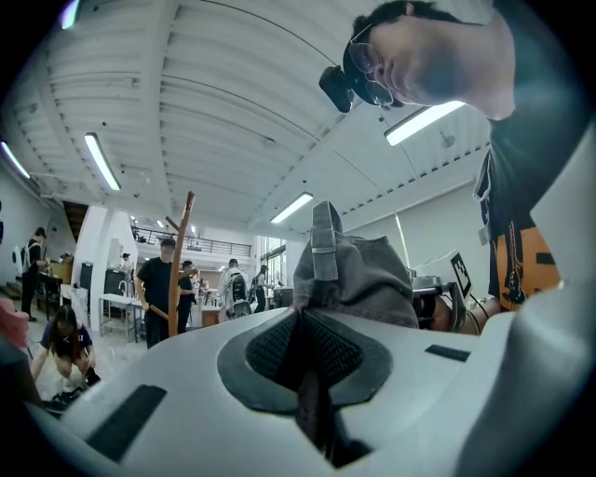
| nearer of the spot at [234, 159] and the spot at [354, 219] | The spot at [234, 159] |
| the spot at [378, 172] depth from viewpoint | 2.08 m |
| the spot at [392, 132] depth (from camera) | 1.02 m |
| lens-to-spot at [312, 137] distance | 1.51 m |
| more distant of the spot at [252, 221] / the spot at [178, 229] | The spot at [252, 221] |
